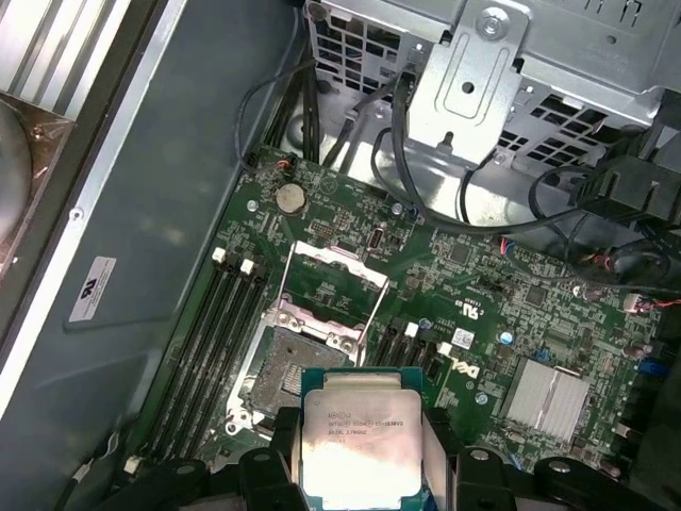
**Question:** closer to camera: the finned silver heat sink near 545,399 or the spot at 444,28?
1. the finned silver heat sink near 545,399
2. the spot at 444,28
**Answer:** 2.

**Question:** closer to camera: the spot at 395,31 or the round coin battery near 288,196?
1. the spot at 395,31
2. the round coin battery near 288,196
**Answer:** 1.

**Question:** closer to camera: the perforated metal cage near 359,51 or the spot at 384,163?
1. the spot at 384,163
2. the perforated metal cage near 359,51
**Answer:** 2.

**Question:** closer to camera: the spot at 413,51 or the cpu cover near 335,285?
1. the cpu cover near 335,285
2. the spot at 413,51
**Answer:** 2.

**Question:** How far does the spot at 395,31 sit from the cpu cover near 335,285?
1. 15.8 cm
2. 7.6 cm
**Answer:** 1.

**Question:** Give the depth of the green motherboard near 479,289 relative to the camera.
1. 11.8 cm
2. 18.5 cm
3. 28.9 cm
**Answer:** 3.

